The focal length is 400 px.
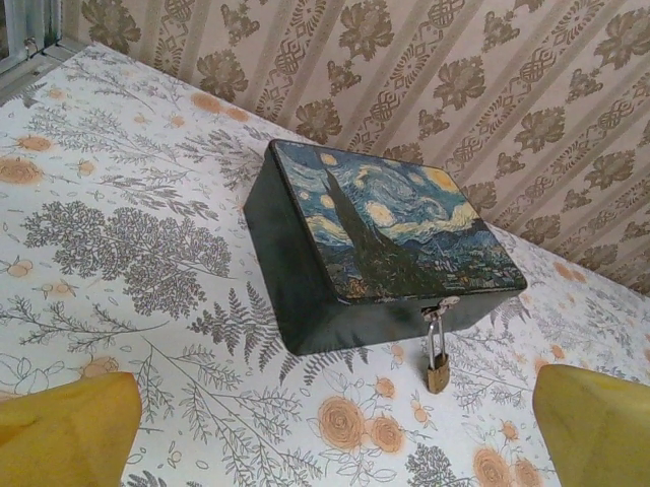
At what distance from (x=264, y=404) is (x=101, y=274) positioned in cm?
15.6

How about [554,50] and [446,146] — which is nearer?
[554,50]

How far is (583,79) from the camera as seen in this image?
50.7 centimetres

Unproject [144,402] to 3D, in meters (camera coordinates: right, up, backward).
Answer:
(-0.119, -0.102, -0.253)

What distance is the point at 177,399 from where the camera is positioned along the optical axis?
264 mm

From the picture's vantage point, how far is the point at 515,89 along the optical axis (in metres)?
0.519

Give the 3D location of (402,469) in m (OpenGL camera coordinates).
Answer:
(0.057, -0.174, -0.304)

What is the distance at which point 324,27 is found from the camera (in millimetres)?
480

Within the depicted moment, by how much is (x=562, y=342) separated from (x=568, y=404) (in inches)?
20.48

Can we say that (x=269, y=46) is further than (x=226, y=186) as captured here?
Yes

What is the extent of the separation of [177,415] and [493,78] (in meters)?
0.520

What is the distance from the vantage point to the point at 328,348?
33.6cm

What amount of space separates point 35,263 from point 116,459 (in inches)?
9.99

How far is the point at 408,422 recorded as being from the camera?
33.4 cm

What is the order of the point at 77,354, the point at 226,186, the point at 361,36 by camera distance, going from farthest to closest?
the point at 361,36 > the point at 226,186 > the point at 77,354

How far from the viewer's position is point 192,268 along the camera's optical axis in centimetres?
33.6

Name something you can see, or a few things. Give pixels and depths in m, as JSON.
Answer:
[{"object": "brass padlock", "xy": [438, 372], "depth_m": 0.355}, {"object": "Starry Night tin", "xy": [397, 228], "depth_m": 0.358}]

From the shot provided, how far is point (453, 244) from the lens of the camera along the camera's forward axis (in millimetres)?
385
